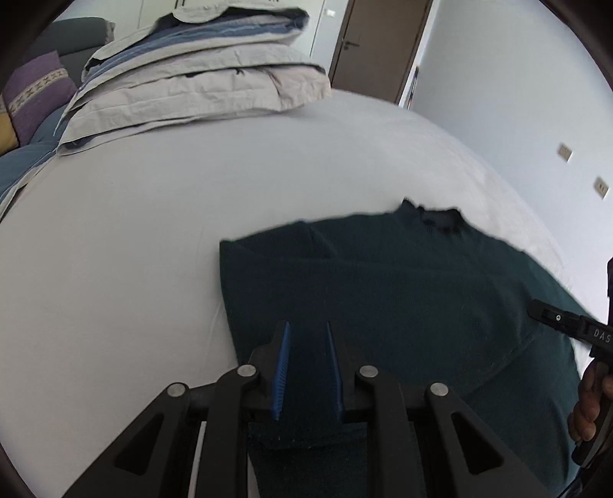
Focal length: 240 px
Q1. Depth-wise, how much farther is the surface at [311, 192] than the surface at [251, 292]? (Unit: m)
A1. 0.112 m.

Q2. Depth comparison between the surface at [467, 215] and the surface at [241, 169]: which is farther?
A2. The surface at [467, 215].

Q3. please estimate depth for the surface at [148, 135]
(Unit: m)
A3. 0.333 m.

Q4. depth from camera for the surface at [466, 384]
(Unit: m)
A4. 0.138 m.

